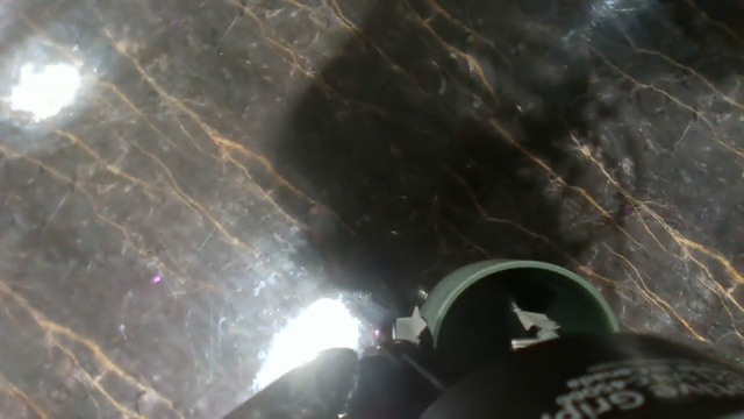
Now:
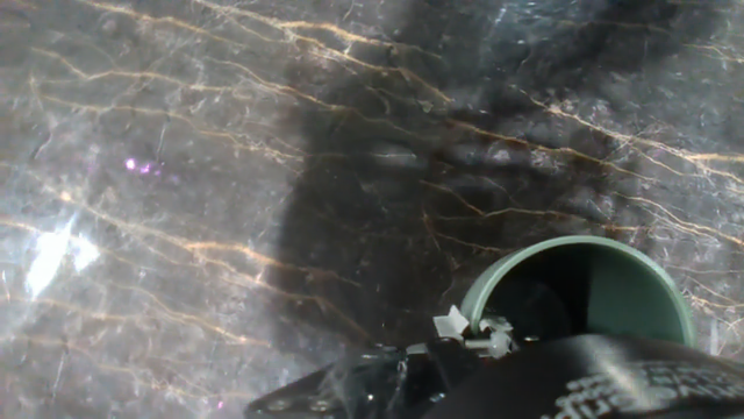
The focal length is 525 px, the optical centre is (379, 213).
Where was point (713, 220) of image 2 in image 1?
[673, 299]
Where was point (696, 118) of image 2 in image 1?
[700, 208]
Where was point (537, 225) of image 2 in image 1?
[526, 244]
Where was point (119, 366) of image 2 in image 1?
[115, 220]
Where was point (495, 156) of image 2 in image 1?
[516, 170]
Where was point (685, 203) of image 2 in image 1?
[657, 275]
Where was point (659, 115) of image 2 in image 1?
[670, 193]
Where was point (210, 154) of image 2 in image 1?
[267, 63]
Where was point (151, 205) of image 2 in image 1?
[195, 88]
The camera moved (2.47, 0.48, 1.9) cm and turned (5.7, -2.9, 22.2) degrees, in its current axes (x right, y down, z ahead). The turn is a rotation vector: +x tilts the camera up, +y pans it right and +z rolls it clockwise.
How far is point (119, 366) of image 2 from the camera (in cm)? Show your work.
In image 1: (115, 220)
Lens distortion: small
Corrected for the turn = (115, 220) rotated by (-5.7, 2.9, -22.2) degrees = (175, 364)
Shift in x = 175 - 119 = 56 px
Pixels from centre = 175 - 379 = -204 px
Depth = (focal length * move right - pixels from centre * move ahead) / shift = (525 * 2.47 - (-204) * 1.9) / 56 = (1296.75 - (-387.6)) / 56 = 1684.35 / 56 = 30.1 cm
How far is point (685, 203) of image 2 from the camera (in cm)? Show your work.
In image 1: (657, 275)
Lens distortion: small
Corrected for the turn = (657, 275) rotated by (-5.7, 2.9, -22.2) degrees = (707, 210)
Shift in x = 707 - 685 = 22 px
Pixels from centre = 707 - 379 = 328 px
Depth = (focal length * move right - pixels from centre * move ahead) / shift = (525 * 2.47 - 328 * 1.9) / 22 = (1296.75 - 623.2) / 22 = 673.55 / 22 = 30.6 cm
